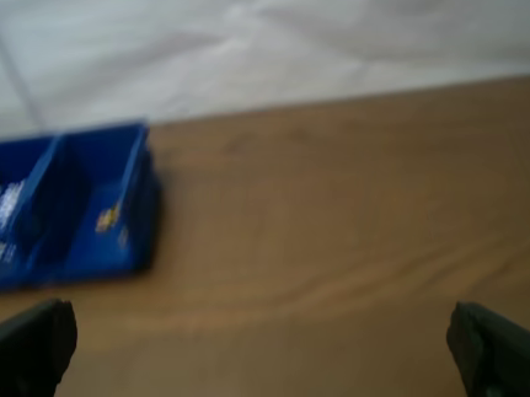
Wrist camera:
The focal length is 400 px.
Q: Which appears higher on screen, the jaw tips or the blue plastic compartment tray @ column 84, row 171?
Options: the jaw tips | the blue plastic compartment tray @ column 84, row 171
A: the blue plastic compartment tray @ column 84, row 171
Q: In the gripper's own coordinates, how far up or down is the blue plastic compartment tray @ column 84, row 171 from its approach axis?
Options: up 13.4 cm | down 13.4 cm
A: down 13.4 cm
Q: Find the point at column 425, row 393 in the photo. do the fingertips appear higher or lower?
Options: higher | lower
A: higher
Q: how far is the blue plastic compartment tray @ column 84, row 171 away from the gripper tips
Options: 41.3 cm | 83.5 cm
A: 41.3 cm
